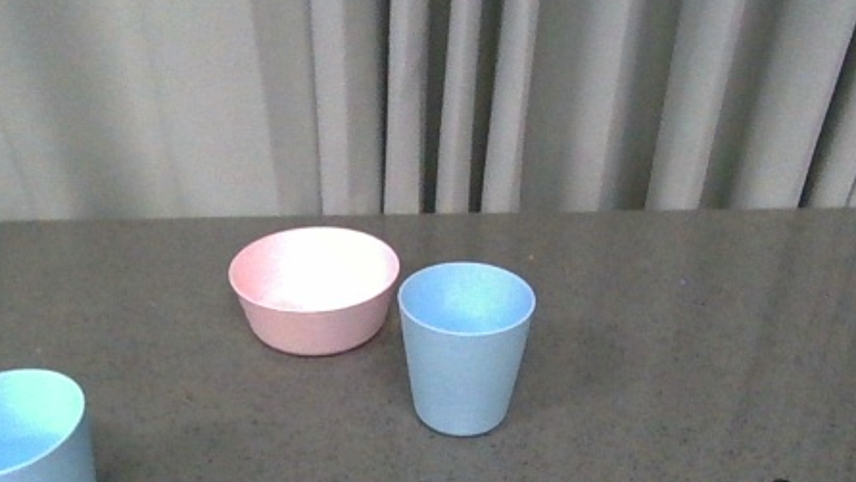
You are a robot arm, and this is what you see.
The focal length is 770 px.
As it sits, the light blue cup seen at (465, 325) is 3.2 inches tall.
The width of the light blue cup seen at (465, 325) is 2.5 inches.
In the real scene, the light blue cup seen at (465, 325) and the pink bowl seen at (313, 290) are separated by 6.4 inches, point to point.
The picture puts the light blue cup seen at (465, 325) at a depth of 18.5 inches.
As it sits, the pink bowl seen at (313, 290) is 1.7 inches tall.
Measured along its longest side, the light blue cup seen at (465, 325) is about 4.0 inches.
